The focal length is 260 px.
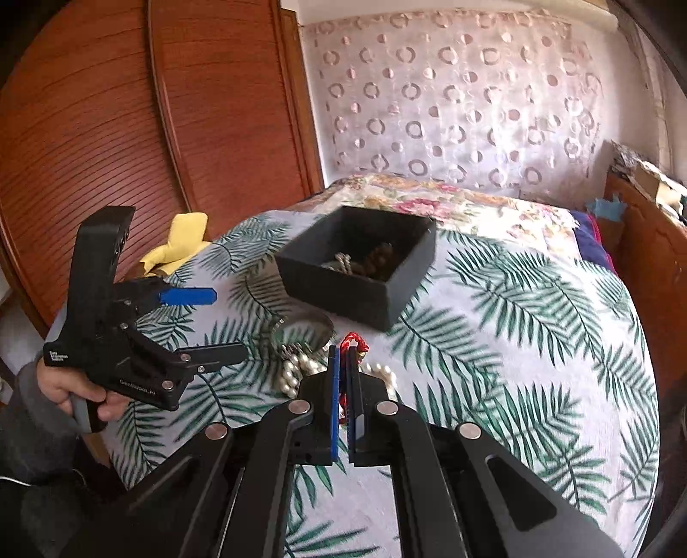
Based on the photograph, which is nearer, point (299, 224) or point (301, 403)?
point (301, 403)

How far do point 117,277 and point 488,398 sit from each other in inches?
39.96

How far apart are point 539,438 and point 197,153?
1142 mm

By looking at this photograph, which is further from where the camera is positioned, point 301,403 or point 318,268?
point 318,268

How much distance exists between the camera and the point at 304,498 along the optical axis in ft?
0.43

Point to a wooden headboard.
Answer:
[107,129]

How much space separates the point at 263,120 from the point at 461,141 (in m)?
1.42

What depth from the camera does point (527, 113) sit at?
1.19 meters

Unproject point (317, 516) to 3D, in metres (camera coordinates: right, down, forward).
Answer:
(-0.016, 0.141, 0.120)

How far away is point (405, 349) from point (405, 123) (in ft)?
6.75

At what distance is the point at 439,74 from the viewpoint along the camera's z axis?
4.374 feet

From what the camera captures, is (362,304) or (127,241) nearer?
(362,304)

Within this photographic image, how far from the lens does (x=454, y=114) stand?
4.897ft

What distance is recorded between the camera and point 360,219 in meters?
0.32

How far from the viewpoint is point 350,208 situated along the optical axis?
1.057 ft

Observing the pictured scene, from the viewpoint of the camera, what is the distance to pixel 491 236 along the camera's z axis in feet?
2.85

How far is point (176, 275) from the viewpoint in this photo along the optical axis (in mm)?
382

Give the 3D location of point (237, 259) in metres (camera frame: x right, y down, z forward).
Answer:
(-0.161, -0.047, 0.386)
